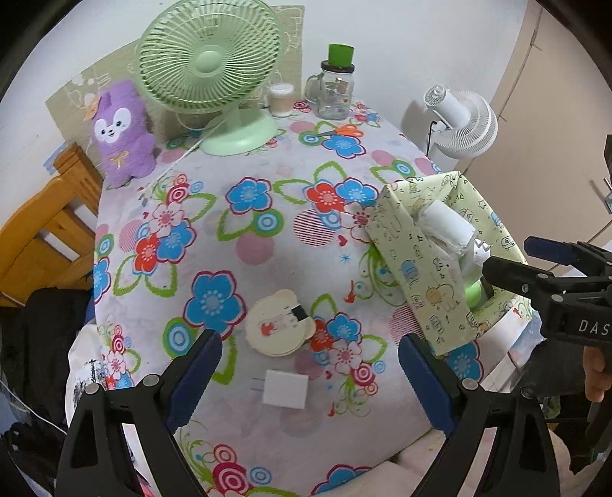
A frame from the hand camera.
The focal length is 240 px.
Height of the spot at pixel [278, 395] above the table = 1.0 in
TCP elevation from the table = 5.8 in
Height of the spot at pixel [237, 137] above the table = 0.8 in
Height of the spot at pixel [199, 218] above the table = 0.0 in
